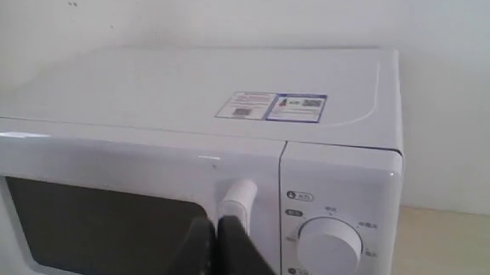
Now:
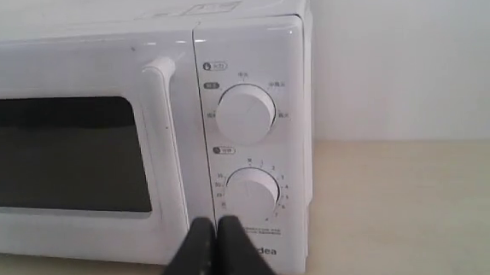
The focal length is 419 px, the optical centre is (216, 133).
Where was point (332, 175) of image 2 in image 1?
[403, 254]
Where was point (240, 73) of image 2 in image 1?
[327, 208]
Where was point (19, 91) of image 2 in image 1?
[96, 184]
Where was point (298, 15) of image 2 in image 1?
[397, 150]
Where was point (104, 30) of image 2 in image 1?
[185, 136]
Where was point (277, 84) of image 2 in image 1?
[367, 224]
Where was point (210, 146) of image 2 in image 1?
[285, 266]
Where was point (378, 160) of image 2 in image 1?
[456, 240]
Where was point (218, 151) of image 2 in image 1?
[293, 272]
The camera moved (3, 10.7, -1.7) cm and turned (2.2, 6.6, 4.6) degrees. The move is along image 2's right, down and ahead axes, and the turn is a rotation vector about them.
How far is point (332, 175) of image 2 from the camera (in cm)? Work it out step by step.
In image 1: (403, 254)
Lens distortion: small
Corrected for the turn = (403, 254) rotated by (-2.2, -6.6, -4.6) degrees = (359, 253)
Shift in y = 253 − 175 = 78 px
Pixels from centre = 253 − 133 = 120 px
Depth = (focal length × move down − pixels from centre × move ahead) ÷ shift = (419 × 10.7 − 120 × (-1.7)) ÷ 78 = (4483.3 − (-204)) ÷ 78 = 4687.3 ÷ 78 = 60.1 cm
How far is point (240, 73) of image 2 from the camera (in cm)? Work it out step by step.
In image 1: (327, 208)
Lens distortion: small
Corrected for the turn = (327, 208) rotated by (-2.2, -6.6, -4.6) degrees = (283, 216)
Shift in y = 216 − 73 = 143 px
Pixels from centre = 216 − 133 = 83 px
Depth = (focal length × move down − pixels from centre × move ahead) ÷ shift = (419 × 10.7 − 83 × (-1.7)) ÷ 143 = (4483.3 − (-141.1)) ÷ 143 = 4624.4 ÷ 143 = 32.3 cm
